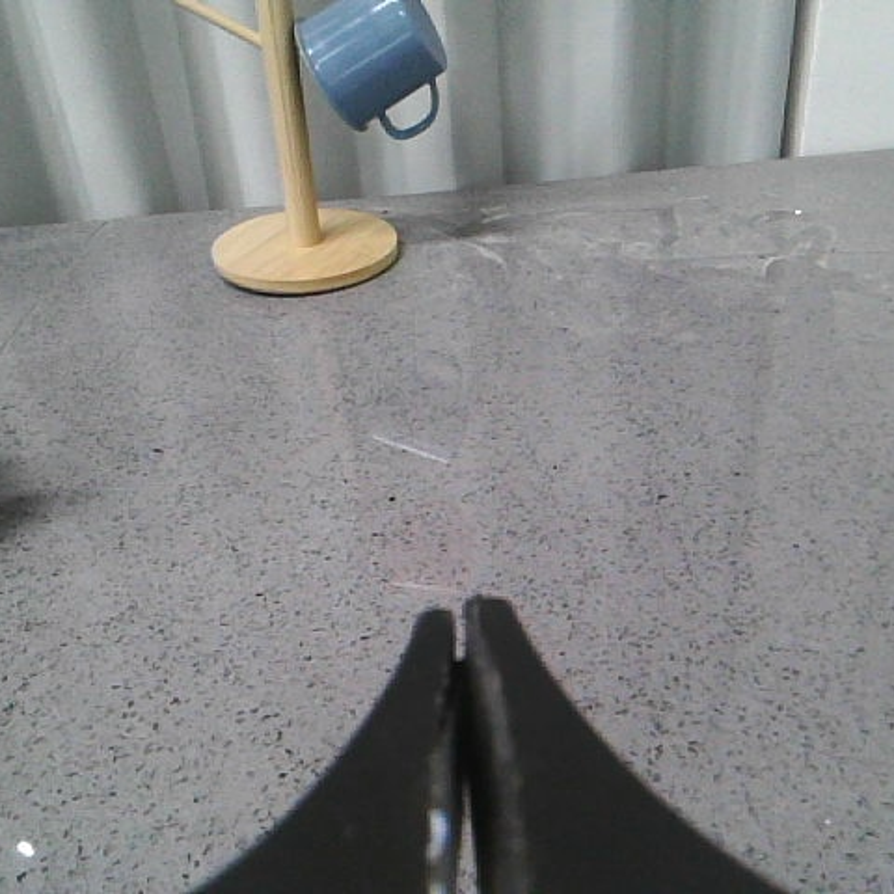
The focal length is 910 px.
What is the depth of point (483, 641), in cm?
10.2
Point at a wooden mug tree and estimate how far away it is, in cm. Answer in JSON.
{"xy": [306, 250], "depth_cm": 61.3}
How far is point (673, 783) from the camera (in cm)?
26.7
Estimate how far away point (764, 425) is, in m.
0.422
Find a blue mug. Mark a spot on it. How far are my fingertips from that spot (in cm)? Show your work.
Where the fingertips would meet: at (479, 677), depth ≈ 11.7 cm
Blue mug: at (373, 51), depth ≈ 52.4 cm
Ahead = object depth − fingertip depth = 52.4 − 11.7 = 40.7 cm
Right of the fingertips ≈ -5.0 cm
Down from the fingertips ≈ -24.5 cm
Straight-line distance = √(ahead² + right² + down²) = √(40.7² + (-5.0)² + (-24.5)²) = 47.8 cm
